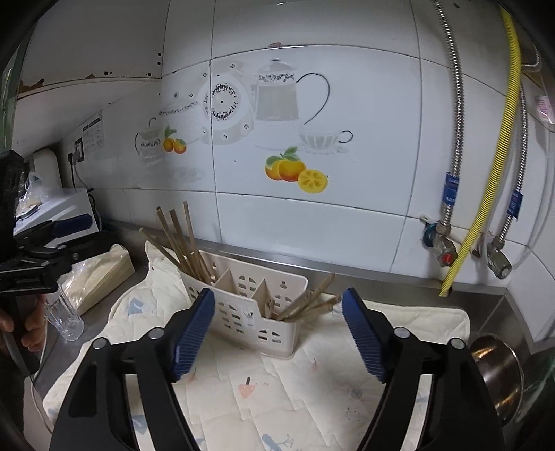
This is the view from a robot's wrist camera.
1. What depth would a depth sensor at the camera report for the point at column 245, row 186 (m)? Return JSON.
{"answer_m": 0.35}
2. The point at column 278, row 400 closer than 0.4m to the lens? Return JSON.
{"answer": true}
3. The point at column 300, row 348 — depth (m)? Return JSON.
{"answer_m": 0.33}
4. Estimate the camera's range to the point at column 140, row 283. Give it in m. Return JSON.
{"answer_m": 0.44}
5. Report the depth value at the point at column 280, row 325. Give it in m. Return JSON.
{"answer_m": 0.27}
